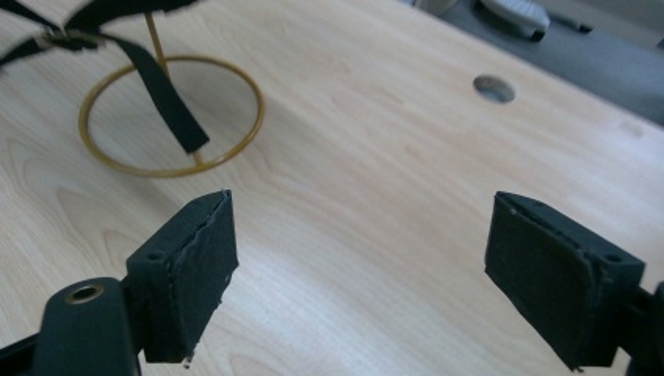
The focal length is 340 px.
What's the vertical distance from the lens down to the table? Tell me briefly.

It's 232 mm up.

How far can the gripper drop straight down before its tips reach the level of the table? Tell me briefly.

I'd estimate 138 mm.

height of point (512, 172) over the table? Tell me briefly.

It's 0 mm up.

